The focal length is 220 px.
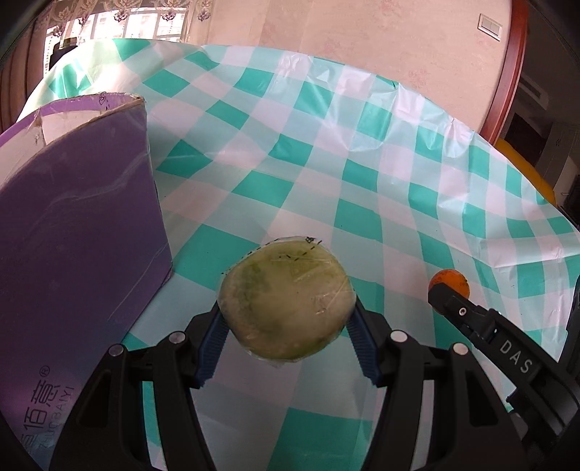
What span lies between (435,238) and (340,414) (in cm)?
25.4

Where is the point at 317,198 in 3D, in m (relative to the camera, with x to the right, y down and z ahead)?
(0.032, -0.046, 0.257)

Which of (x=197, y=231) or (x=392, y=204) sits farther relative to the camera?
(x=392, y=204)

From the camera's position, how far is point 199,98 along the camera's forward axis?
0.261 metres

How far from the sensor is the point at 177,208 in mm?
197

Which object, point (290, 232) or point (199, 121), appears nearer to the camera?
point (290, 232)

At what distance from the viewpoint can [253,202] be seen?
0.227 meters

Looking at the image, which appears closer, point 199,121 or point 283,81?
point 199,121

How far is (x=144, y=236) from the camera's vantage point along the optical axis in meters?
0.103

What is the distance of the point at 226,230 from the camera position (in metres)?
0.190

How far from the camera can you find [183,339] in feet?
0.233

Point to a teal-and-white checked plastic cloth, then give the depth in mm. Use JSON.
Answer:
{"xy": [326, 152], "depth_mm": 336}

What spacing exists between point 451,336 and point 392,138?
314 millimetres

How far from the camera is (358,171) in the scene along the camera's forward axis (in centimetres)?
33.0

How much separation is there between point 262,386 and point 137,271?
0.097 meters

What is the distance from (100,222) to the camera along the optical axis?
0.216 ft

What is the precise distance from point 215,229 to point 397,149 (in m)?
0.318

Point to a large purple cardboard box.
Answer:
(76, 232)

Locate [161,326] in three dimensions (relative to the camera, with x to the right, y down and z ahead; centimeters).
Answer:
(-8.2, 5.7, 11.8)
